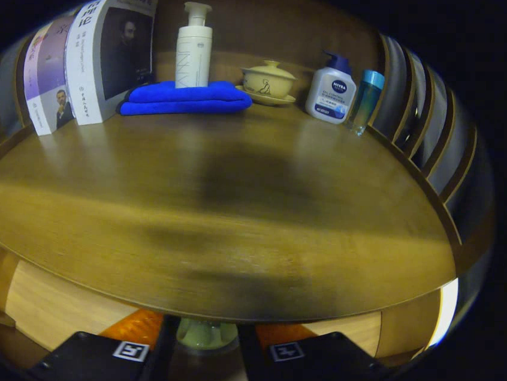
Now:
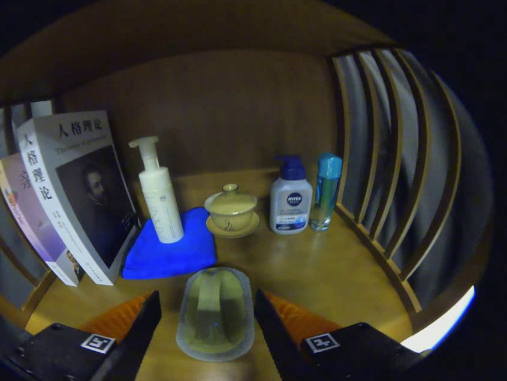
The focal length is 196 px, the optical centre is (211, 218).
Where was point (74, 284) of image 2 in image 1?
[49, 131]
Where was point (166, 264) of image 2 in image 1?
[184, 98]
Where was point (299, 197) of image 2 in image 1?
[344, 87]
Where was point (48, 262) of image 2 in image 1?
[31, 100]
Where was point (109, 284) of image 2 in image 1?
[98, 121]
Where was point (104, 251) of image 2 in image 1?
[107, 83]
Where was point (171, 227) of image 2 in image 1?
[198, 74]
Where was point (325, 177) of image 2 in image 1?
[368, 83]
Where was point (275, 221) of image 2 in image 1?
[314, 101]
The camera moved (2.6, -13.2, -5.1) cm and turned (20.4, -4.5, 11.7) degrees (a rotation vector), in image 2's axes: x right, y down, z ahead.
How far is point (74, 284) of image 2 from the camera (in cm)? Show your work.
In image 1: (49, 131)
Lens distortion: too large to triangulate
Estimated depth ≈ 23.6 cm
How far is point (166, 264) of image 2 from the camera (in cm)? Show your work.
In image 1: (184, 98)
Lens distortion: too large to triangulate
Estimated depth ≈ 25.0 cm
